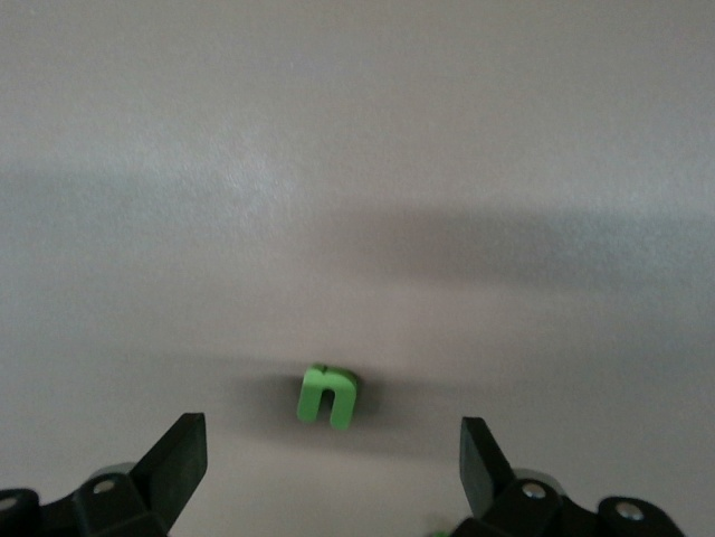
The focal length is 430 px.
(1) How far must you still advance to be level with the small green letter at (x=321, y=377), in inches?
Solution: 0.8 in
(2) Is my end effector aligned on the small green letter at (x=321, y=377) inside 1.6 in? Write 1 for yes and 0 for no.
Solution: 1
